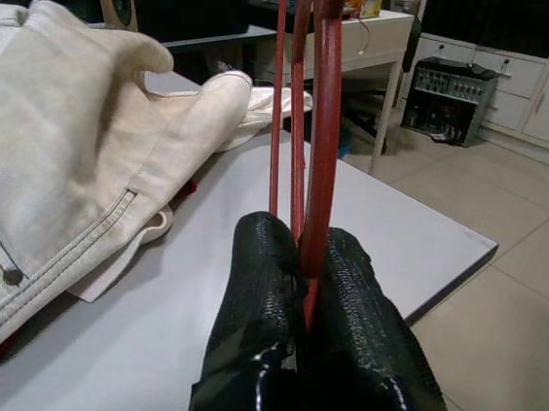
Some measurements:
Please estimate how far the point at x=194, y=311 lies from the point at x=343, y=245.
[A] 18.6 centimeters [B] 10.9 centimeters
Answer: [A] 18.6 centimeters
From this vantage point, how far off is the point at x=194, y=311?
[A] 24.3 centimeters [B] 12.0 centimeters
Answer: [A] 24.3 centimeters
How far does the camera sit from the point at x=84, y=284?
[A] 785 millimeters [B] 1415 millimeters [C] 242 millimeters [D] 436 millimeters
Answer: [C] 242 millimeters
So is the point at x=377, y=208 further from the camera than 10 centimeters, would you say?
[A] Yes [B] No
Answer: [A] Yes
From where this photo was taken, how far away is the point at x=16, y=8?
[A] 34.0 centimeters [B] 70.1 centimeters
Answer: [A] 34.0 centimeters
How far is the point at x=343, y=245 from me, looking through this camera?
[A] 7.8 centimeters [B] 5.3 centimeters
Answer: [A] 7.8 centimeters
